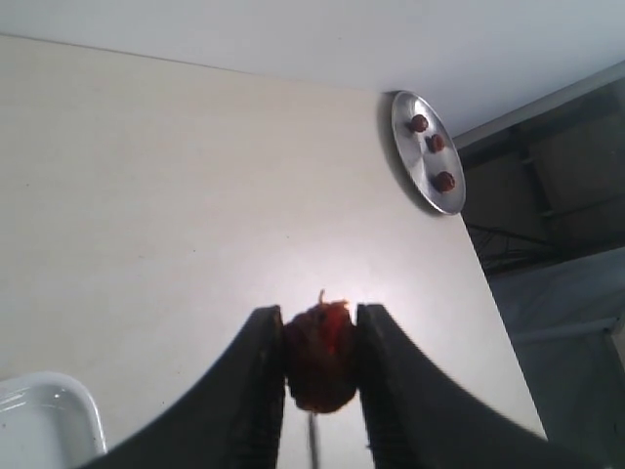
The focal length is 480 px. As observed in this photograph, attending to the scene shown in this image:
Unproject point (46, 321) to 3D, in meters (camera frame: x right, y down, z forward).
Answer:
(-0.149, 0.062, 0.274)

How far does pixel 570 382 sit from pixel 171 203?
1993 mm

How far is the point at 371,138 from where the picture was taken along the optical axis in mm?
641

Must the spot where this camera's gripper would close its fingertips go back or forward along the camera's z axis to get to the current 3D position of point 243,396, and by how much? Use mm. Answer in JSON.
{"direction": "back", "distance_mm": 42}

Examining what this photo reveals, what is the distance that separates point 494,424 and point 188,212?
13.08 inches

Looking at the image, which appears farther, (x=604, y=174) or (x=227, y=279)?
(x=604, y=174)

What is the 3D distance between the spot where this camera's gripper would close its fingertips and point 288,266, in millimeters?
319

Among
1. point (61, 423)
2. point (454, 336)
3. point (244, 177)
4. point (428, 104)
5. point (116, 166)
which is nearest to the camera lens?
point (61, 423)

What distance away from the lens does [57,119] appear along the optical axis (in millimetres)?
320

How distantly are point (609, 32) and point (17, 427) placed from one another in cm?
99.4

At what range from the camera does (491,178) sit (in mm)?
2809

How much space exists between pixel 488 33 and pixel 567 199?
121.16 inches

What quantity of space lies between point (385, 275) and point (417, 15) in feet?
0.926

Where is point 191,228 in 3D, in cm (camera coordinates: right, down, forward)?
(-9.2, 1.2, 37.1)

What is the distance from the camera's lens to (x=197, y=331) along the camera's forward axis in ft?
1.132

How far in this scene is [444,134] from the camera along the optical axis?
2.676 feet

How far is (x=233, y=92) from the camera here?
464 mm

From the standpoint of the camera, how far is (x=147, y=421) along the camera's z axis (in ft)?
0.978

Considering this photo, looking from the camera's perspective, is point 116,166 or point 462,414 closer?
point 462,414

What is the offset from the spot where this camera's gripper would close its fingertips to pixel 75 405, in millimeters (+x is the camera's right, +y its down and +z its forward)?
(-130, 74, 146)

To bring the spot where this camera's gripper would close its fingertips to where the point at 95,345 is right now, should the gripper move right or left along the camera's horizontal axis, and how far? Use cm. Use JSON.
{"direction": "left", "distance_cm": 13.1}

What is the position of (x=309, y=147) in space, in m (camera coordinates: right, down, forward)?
(-0.002, -0.072, 0.527)

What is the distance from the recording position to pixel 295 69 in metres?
0.525

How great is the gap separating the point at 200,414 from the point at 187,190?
0.323 meters

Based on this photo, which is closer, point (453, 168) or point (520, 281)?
point (453, 168)

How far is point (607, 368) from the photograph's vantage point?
178.3 cm

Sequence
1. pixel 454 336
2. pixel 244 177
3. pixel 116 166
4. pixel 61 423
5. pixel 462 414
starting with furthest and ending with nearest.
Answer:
pixel 454 336 > pixel 244 177 > pixel 116 166 > pixel 61 423 > pixel 462 414
